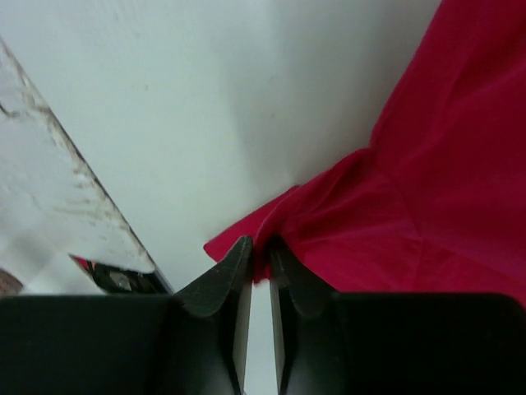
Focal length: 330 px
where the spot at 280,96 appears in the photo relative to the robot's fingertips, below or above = above
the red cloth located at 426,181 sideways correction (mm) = 69 right
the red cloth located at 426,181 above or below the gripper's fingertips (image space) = above
